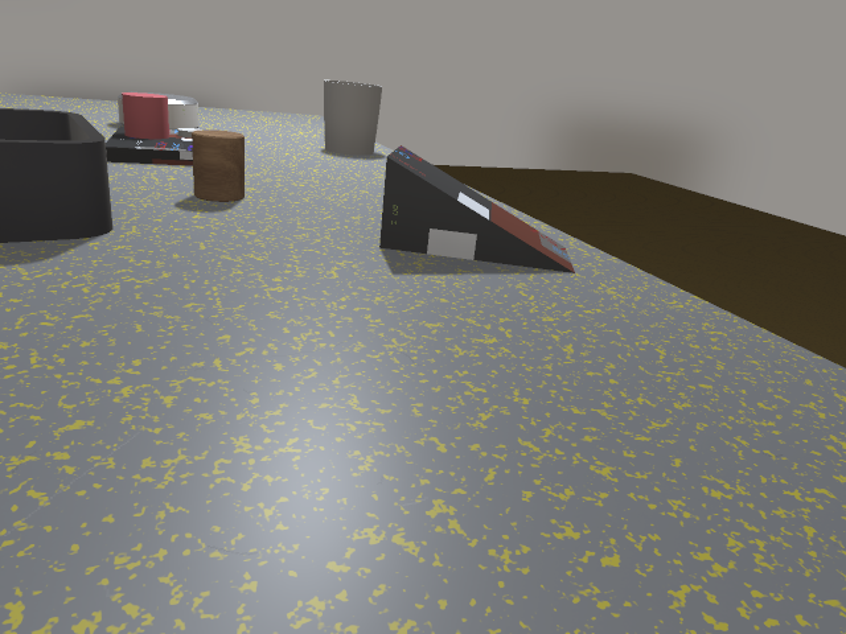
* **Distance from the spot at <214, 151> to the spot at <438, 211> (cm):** 17
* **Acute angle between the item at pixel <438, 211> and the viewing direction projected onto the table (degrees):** 86
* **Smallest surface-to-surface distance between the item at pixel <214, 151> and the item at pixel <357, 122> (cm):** 24
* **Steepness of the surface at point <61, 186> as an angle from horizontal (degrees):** 90
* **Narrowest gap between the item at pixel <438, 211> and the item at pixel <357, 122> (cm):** 29
